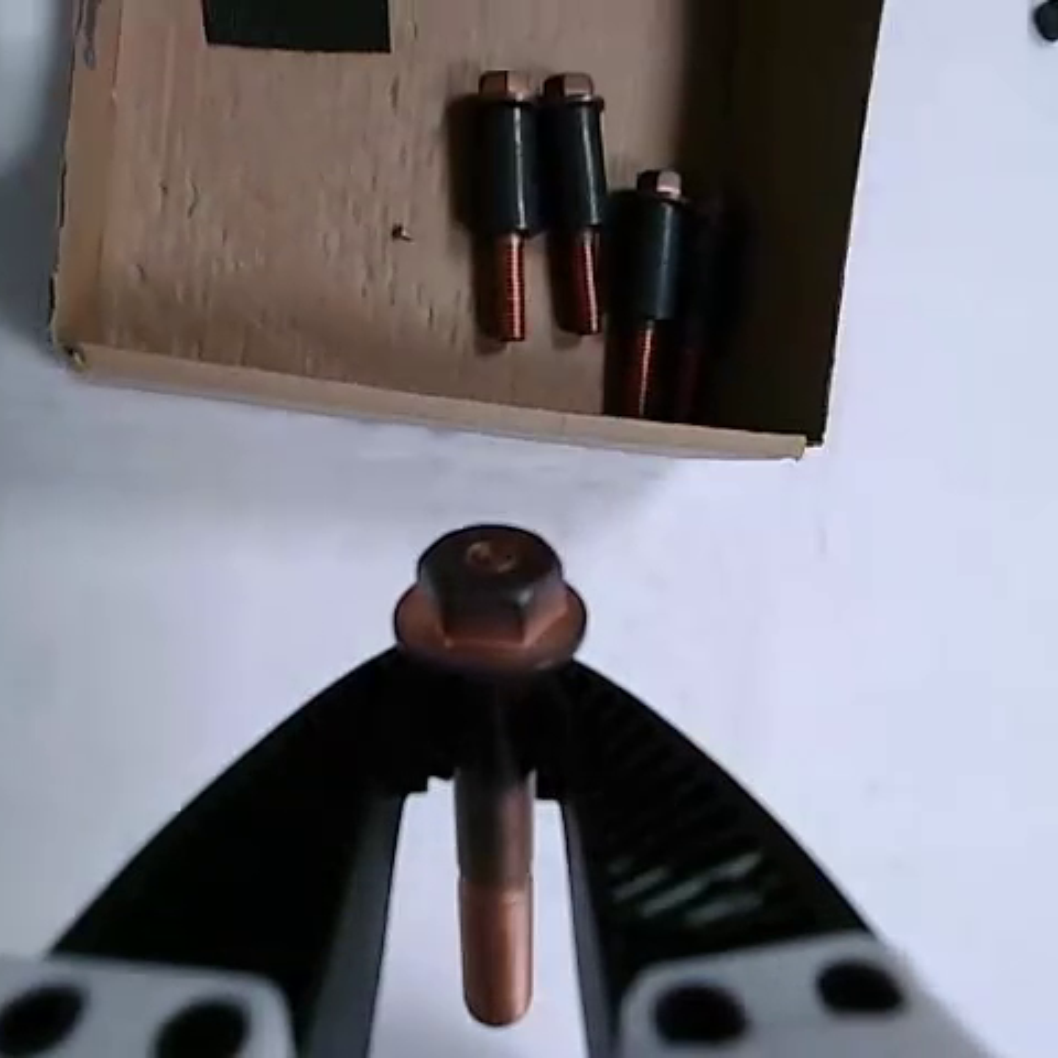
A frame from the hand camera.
Operator: Quick one: in the image, is the copper hex-head bolt @ [505, 214] right of the cardboard box @ [241, 181] or left of it?
Robot: right
Operator: Is the copper hex-head bolt @ [505, 214] too wide for gripper fingers that max out at 0.3 in?
Robot: yes
